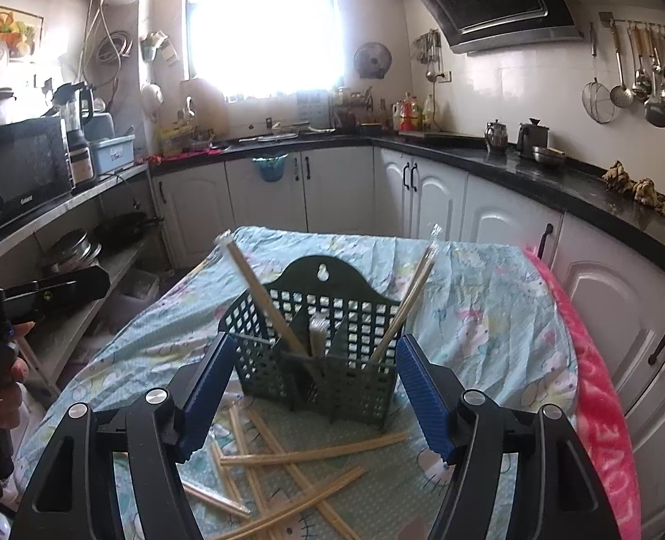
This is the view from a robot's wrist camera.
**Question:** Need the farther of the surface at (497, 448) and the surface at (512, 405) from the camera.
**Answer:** surface at (512, 405)

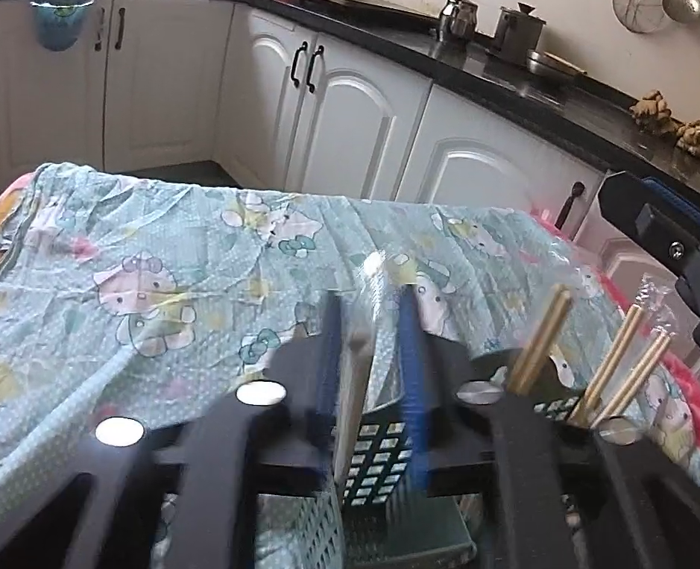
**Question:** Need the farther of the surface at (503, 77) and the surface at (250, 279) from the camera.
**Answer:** surface at (503, 77)

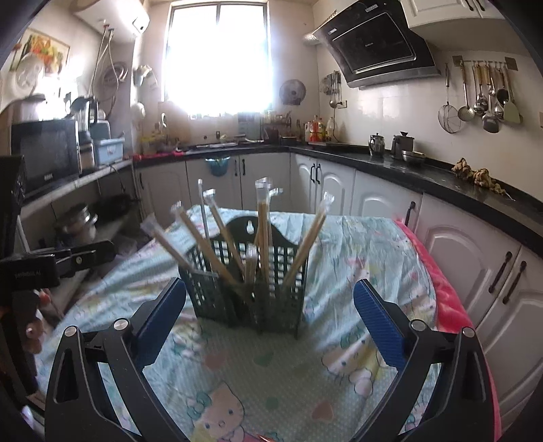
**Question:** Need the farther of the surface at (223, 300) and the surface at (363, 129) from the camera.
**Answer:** surface at (363, 129)

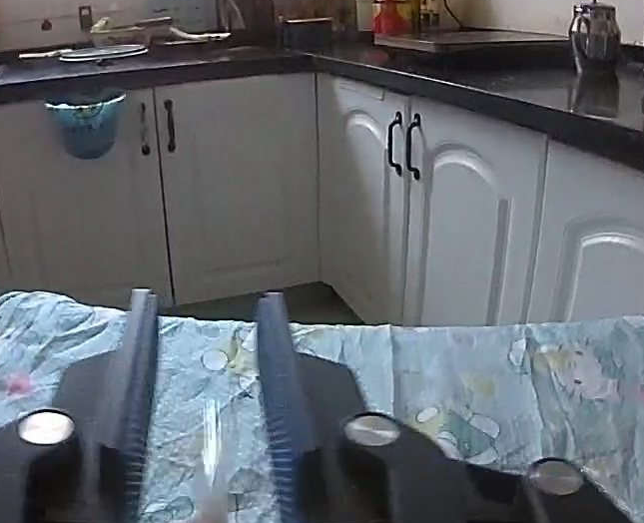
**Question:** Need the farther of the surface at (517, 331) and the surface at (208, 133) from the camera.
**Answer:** surface at (208, 133)

